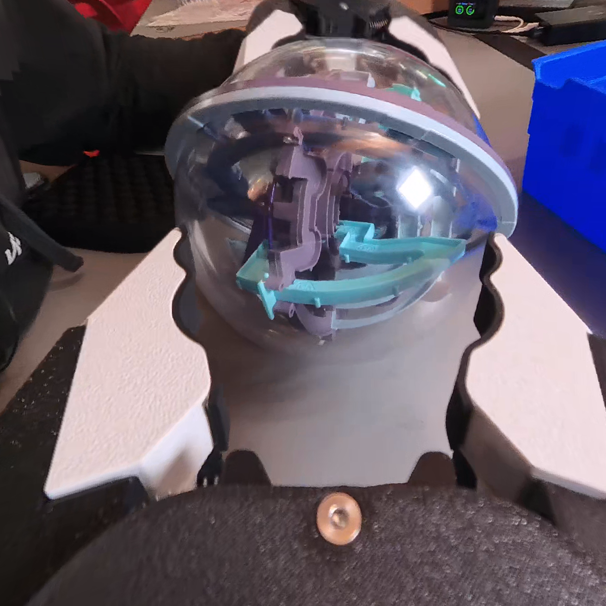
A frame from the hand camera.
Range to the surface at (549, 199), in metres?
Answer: 0.264
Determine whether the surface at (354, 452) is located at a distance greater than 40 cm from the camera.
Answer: no
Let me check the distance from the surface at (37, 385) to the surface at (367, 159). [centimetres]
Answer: 10.2
